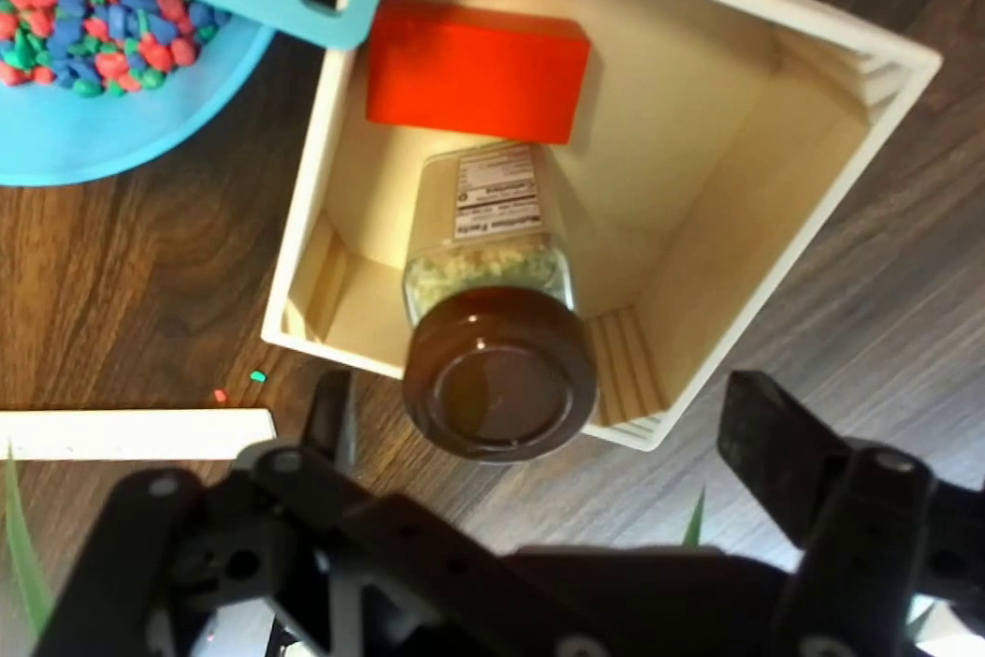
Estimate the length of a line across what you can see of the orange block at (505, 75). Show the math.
Actual size ≈ 6.0 cm
Opposite edges: (369, 58), (582, 85)
Size in the image = √((582 - 369)² + (85 - 58)²) = 215 px
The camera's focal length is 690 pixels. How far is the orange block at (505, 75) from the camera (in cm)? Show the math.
Depth = focal length × actual size / size in the image = 690 × 6.0 / 215 = 19.3 cm
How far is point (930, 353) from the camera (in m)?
0.268
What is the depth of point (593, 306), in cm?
26.4
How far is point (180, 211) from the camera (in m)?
0.257
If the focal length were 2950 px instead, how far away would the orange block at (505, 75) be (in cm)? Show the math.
Depth = focal length × actual size / size in the image = 2950 × 6.0 / 215 = 82.3 cm
